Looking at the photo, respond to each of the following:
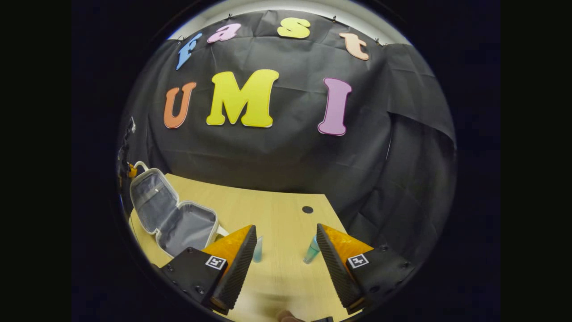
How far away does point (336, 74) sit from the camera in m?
0.53

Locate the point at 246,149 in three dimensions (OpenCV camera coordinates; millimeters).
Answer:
(-189, -142, 698)

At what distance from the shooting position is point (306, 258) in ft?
1.25

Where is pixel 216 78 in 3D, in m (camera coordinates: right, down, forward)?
(-0.343, -0.548, 0.530)

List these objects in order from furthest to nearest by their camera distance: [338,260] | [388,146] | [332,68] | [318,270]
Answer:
1. [388,146]
2. [332,68]
3. [318,270]
4. [338,260]

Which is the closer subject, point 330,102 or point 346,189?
point 330,102

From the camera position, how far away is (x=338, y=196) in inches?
34.12

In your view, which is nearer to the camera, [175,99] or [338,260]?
[338,260]

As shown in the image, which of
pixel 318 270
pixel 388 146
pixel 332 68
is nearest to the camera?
pixel 318 270

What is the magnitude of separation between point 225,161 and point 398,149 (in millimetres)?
1021

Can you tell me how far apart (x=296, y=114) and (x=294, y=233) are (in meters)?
0.58

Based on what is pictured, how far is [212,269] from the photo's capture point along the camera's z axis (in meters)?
0.06

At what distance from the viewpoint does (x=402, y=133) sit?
658 mm

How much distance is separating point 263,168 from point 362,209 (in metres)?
0.81

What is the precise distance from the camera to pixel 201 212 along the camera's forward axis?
46.1 cm

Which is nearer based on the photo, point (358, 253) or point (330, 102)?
point (358, 253)

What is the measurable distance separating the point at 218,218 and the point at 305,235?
1.167 feet

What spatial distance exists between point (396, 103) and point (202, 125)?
3.652 feet

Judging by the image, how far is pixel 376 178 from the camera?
2.773ft

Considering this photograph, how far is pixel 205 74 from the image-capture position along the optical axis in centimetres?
51.8

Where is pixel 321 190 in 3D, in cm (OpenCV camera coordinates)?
(21.8, 10.8, 83.8)

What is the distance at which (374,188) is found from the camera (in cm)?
88.7

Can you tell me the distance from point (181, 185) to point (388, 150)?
127.6 cm
